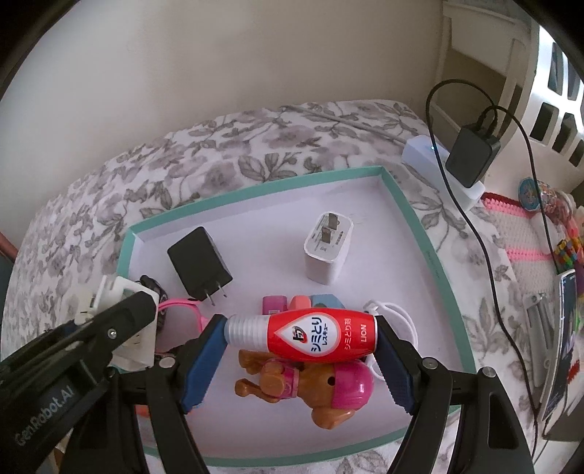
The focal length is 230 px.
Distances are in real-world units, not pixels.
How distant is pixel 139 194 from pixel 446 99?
619 mm

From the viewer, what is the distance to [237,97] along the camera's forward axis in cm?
35.9

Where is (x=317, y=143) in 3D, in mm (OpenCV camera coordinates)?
(28, -154, 275)

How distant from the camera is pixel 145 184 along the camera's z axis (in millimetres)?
281

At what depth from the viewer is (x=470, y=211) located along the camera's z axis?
0.680 ft

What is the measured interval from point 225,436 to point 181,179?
0.294 m

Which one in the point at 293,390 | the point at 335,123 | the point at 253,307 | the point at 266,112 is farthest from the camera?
the point at 266,112

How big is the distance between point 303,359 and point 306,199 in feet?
0.543

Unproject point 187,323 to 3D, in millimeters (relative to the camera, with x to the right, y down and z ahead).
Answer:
(-95, 58, 174)

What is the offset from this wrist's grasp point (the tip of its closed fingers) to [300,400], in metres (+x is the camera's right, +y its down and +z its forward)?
(0.002, 0.068, 0.010)

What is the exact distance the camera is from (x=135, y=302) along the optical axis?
0.097 m

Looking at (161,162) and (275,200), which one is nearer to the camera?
(275,200)

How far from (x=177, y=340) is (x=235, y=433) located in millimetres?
93

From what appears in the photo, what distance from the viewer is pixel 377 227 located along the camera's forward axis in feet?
0.665

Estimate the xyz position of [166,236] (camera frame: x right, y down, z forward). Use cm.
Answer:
(-14.5, -2.4, 22.1)

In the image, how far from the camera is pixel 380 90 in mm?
355

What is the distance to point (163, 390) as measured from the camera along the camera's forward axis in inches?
2.19

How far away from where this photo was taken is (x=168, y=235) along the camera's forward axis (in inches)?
8.71

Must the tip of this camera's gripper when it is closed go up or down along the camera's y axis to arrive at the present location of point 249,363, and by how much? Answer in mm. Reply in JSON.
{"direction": "down", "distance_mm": 27}

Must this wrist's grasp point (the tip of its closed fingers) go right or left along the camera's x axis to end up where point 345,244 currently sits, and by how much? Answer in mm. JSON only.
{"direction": "right", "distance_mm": 33}

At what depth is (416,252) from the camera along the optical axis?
0.180 meters

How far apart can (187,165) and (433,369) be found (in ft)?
1.160

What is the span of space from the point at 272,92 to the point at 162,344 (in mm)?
457

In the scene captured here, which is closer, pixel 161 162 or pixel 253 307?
pixel 253 307

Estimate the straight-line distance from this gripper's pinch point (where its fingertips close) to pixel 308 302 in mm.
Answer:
27

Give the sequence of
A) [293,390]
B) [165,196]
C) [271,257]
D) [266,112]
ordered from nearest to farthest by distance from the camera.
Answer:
[293,390] → [271,257] → [165,196] → [266,112]

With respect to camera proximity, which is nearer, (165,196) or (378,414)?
(378,414)
